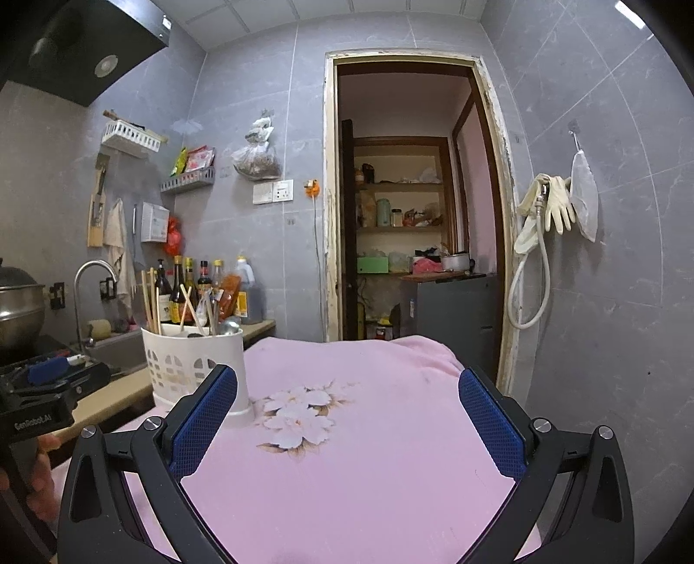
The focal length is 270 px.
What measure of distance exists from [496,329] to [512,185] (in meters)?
0.611

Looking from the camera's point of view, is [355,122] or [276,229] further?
[355,122]

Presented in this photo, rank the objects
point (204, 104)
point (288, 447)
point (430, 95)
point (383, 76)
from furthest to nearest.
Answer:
point (430, 95), point (383, 76), point (204, 104), point (288, 447)

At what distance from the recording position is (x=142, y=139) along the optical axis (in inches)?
26.08

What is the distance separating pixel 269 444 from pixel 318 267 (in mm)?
769

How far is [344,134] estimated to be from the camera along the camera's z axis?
5.881ft

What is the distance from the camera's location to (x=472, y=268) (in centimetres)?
178.2

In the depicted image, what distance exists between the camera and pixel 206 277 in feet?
3.309

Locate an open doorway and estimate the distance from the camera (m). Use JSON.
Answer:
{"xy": [412, 195], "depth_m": 2.222}

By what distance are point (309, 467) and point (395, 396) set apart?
0.654 ft

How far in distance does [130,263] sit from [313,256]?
723 millimetres

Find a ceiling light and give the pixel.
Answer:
[626, 13]

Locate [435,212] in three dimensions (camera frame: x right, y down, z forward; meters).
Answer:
(0.799, -0.673, 2.175)

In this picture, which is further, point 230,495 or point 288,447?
point 288,447

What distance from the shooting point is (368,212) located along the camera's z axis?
2.233m

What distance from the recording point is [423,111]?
1874mm

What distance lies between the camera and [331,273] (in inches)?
39.07

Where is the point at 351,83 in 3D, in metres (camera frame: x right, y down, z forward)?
(0.050, -1.537, 1.559)

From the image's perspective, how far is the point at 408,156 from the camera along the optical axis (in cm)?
218.5
